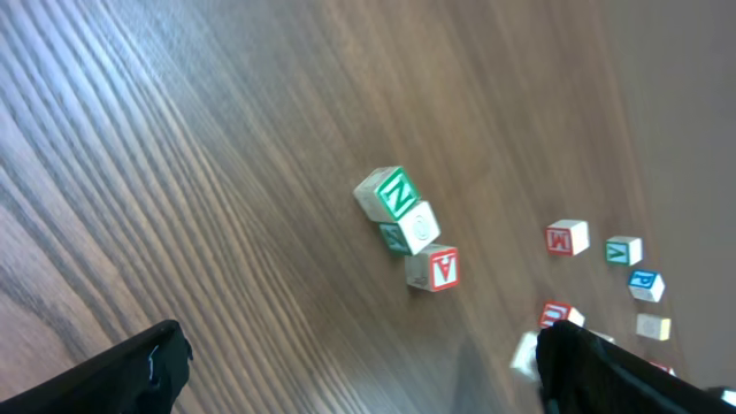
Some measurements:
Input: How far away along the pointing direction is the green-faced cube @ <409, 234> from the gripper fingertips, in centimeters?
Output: about 16.2 centimeters
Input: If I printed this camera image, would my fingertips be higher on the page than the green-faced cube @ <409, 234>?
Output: nope
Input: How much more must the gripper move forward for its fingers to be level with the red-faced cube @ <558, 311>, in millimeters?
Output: about 239 millimeters
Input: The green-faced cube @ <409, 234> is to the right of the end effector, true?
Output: yep
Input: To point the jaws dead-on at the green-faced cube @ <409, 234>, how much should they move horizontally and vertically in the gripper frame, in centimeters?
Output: right: 3.0 centimeters, down: 6.2 centimeters
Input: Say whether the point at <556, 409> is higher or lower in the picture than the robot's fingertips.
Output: lower
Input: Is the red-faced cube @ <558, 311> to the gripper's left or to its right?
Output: right
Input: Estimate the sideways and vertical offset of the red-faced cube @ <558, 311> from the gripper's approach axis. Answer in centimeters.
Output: right: 20.4 centimeters, down: 20.2 centimeters
